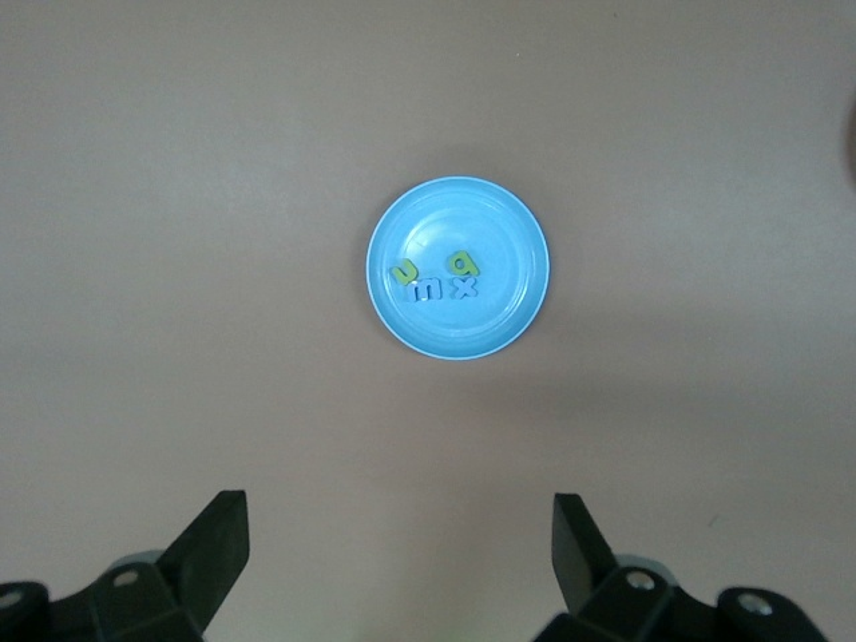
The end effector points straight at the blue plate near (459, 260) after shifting 0.040 meters to the right and 0.100 meters up.
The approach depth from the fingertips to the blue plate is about 0.429 meters.
